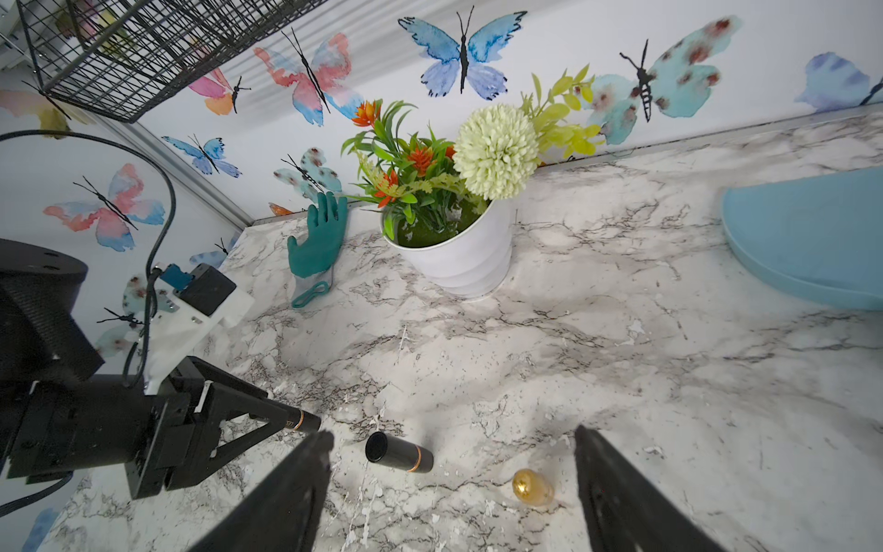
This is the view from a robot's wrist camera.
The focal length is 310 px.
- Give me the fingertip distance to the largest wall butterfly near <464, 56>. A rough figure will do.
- ~40 cm
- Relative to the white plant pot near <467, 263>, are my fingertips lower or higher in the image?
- Lower
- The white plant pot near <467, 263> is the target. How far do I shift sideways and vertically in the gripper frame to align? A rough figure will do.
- 2 cm to the right and 3 cm down
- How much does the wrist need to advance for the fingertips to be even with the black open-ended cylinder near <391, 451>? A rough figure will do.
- ~9 cm
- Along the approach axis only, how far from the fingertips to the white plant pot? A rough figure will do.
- ~20 cm
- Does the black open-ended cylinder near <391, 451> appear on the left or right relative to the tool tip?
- Left
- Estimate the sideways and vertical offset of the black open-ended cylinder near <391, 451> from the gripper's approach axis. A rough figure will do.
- 4 cm to the left and 12 cm down
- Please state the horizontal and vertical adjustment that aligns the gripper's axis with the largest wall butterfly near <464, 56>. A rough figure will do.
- 2 cm to the right and 14 cm up
